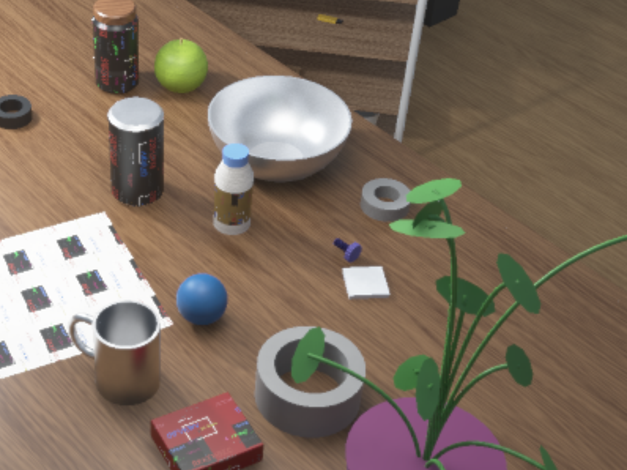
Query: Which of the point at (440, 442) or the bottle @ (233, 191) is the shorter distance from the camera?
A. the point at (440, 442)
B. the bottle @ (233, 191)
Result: A. the point at (440, 442)
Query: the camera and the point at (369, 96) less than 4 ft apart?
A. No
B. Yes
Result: A. No
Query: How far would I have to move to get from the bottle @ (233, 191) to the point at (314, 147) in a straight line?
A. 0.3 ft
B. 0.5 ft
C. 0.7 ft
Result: C. 0.7 ft
